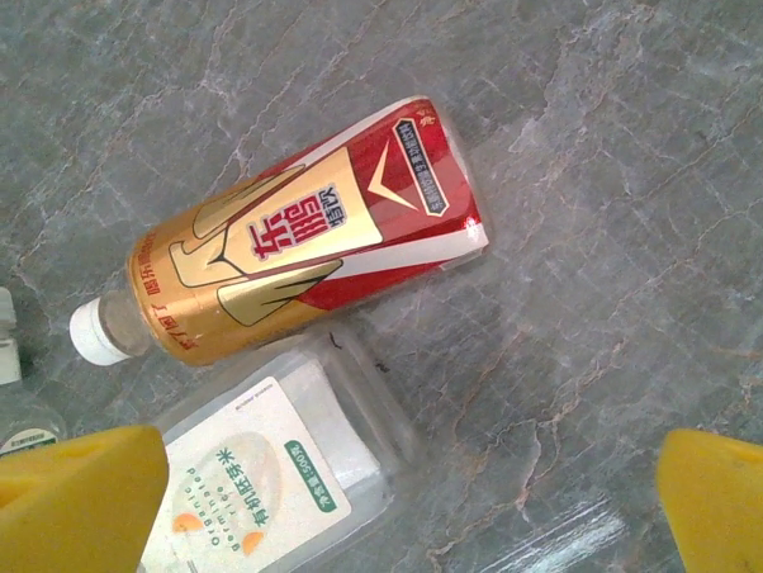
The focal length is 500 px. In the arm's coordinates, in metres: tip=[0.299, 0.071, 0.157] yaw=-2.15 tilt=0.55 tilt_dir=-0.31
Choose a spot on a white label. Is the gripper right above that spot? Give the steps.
White label: pixel (254, 472)
Where the gripper would land: (461, 362)
Error right in the picture ≈ -0.077 m
Error up in the picture ≈ -0.037 m
Picture right, in the arm's axes = (cos(yaw), sin(yaw)) = (cos(-2.15), sin(-2.15)) = (-0.547, -0.837)
Picture up, in the arm's axes = (-sin(yaw), cos(yaw)) = (0.837, -0.547)
Move = error right · picture right + error up · picture up = -0.077 · (-0.547, -0.837) + (-0.037) · (0.837, -0.547) = (0.011, 0.085) m
Goal = tip + move = (0.299, 0.071) + (0.011, 0.085) = (0.310, 0.156) m
Distance to move = √(0.011² + 0.085²) = 0.086 m
Lined up (within 0.02 m)? 0.086 ≥ 0.02, so no
